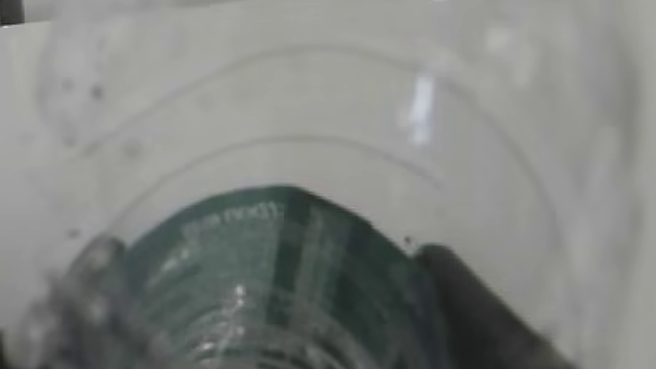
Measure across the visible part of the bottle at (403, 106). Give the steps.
Actual size ≈ 21.3 cm
Opposite edges: (43, 65), (633, 133)
Size in pixels = sqrt((633 - 43)^2 + (133 - 65)^2) = 594 px
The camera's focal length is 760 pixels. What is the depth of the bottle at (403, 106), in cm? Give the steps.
Distance from the camera = focal length * actual size / size in pixels = 760 * 21.3 / 594 = 27.3 cm
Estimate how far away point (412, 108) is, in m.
0.27
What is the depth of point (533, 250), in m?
0.22
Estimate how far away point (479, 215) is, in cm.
23.4
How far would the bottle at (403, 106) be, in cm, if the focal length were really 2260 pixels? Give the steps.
Distance from the camera = focal length * actual size / size in pixels = 2260 * 21.3 / 594 = 81.0 cm
